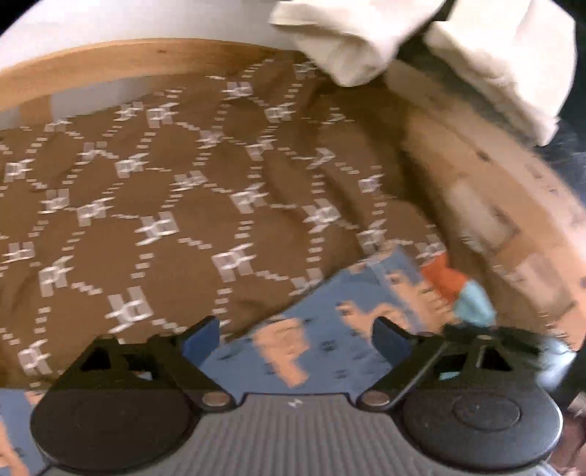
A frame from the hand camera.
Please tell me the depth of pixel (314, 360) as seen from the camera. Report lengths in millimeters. 223 millimeters
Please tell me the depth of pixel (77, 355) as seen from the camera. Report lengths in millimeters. 142 millimeters
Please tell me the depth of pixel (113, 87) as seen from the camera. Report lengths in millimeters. 247 millimeters
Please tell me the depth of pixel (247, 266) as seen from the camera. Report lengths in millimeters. 232 millimeters
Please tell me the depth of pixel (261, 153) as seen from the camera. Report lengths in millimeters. 280 millimeters
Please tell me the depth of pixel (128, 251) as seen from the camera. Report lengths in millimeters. 190 millimeters
